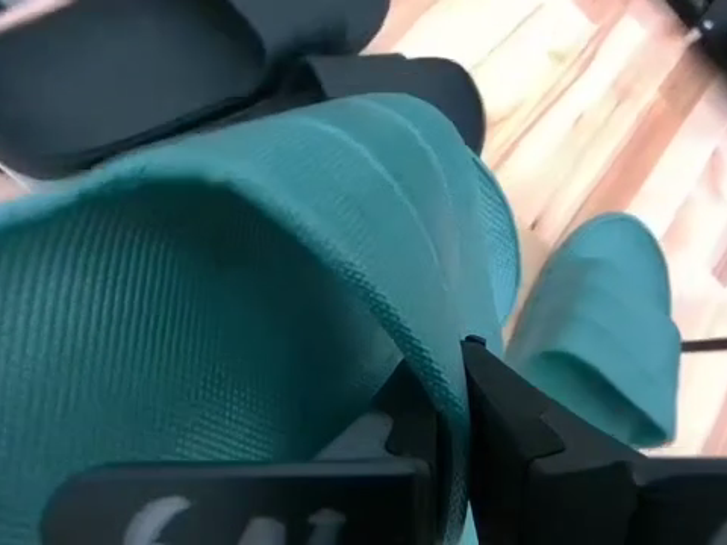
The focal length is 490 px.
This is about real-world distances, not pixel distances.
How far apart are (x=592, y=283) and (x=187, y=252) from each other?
0.829 ft

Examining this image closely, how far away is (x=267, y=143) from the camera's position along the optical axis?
0.304 feet

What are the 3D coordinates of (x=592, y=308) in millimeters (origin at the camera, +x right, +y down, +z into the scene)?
(135, 21, 278)

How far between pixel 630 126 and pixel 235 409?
0.464m

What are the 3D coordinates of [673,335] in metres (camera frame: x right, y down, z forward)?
(0.192, 0.039, 0.289)

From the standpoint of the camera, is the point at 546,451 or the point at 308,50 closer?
the point at 546,451

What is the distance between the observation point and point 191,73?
253 mm

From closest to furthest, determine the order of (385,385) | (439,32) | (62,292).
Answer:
(385,385) → (62,292) → (439,32)

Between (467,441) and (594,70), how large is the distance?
474 mm

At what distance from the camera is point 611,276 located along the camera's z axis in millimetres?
292

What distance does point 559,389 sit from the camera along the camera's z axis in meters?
0.275

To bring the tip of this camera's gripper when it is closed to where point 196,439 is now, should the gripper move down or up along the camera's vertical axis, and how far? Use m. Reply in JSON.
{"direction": "down", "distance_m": 0.021}

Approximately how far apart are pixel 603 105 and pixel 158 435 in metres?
0.465

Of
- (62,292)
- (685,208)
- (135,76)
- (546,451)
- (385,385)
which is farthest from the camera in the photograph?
(685,208)

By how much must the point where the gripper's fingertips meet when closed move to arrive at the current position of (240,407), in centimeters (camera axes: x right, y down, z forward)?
(-4.9, 1.5, 1.9)

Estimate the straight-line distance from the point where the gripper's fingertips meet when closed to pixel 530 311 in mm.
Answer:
234

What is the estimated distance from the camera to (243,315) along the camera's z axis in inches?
4.94

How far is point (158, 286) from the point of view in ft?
0.372

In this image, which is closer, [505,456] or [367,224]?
[505,456]

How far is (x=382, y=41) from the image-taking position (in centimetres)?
38.6

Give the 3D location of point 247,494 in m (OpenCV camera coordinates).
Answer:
(-0.008, 0.016, 0.036)

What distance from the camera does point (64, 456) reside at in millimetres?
111

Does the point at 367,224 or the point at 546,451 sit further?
the point at 367,224

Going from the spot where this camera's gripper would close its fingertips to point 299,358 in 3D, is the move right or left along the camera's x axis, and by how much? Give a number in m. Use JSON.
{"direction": "left", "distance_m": 0.035}

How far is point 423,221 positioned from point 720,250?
0.480 metres

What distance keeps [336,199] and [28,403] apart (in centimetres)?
7.9

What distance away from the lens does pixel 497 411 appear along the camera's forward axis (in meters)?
0.070
